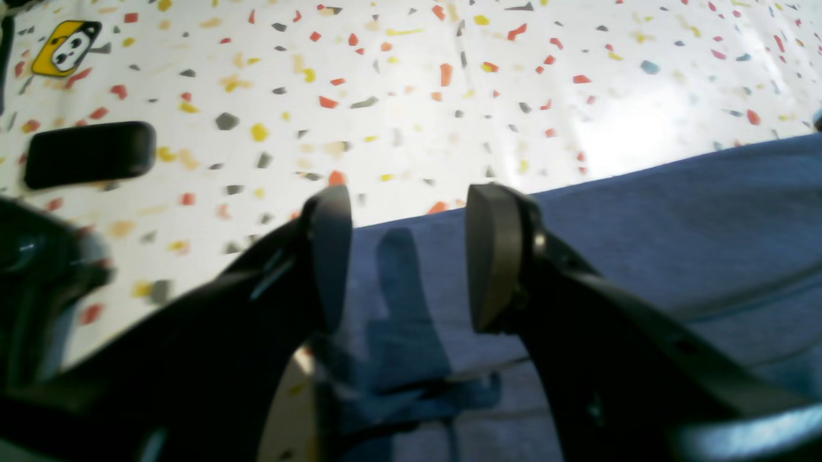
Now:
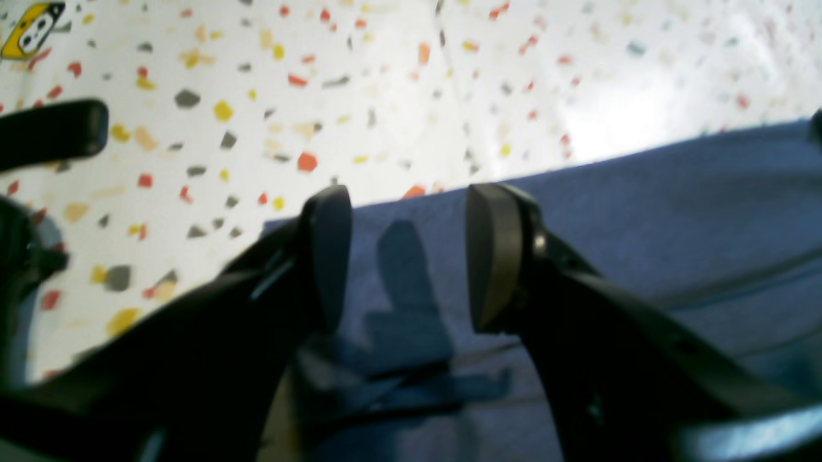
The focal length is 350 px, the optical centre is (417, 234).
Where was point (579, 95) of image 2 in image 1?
[594, 113]
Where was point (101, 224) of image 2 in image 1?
[146, 241]
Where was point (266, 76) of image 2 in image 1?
[298, 99]
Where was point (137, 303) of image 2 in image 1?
hidden
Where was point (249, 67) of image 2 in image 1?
[283, 90]
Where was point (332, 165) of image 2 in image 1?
[360, 183]
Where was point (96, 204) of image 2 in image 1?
[141, 221]
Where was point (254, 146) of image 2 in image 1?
[287, 166]
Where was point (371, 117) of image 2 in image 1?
[396, 136]
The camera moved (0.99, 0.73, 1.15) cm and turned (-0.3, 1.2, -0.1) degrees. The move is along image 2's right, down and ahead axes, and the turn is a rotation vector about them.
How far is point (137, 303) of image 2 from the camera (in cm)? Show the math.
Match in image 1: hidden, so can't triangulate
Depth: about 17.3 cm
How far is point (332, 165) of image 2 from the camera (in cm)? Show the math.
Match in image 1: (360, 183)
Lens distortion: small
Corrected for the turn = (360, 183) rotated by (0.3, -1.2, 0.1) degrees = (352, 181)
Disparity in x = 352 - 332 = 20 px
Pixels from centre = 352 - 417 = -65 px
Depth = (focal length * move right - pixels from centre * move ahead) / disparity = (350 * 0.99 - (-65) * 1.15) / 20 = (346.5 - (-74.75)) / 20 = 421.25 / 20 = 21.1 cm
